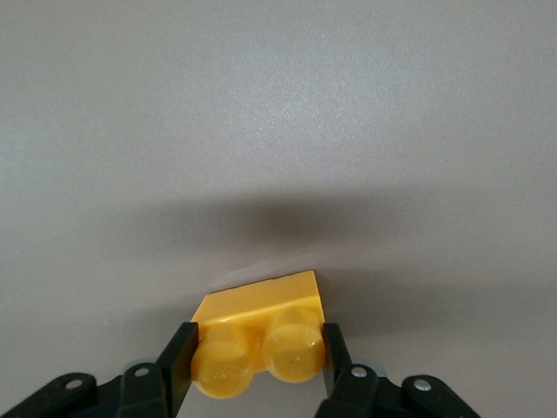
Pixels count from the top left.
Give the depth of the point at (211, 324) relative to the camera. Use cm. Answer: 15 centimetres
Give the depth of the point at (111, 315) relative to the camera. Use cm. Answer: 20 centimetres
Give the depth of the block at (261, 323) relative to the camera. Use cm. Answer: 15 centimetres
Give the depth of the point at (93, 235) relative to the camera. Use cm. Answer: 19 centimetres
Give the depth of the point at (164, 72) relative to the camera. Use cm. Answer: 18 centimetres
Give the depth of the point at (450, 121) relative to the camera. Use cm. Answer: 17 centimetres
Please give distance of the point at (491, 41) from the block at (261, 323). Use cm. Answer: 18 centimetres
